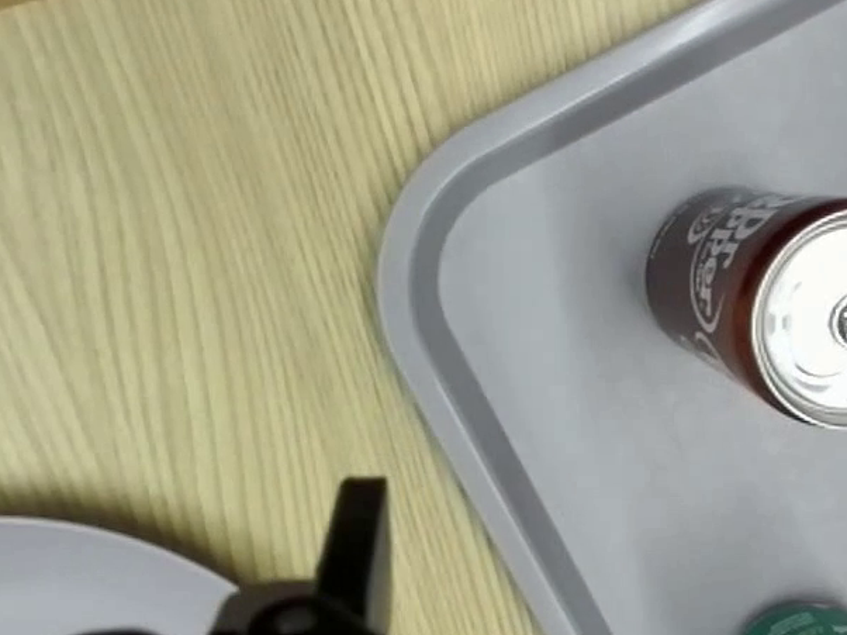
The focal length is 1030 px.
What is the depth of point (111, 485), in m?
0.352
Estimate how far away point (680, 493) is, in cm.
36.2
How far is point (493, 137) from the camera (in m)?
0.318
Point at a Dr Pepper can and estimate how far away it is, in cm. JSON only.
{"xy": [805, 286], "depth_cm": 24.1}
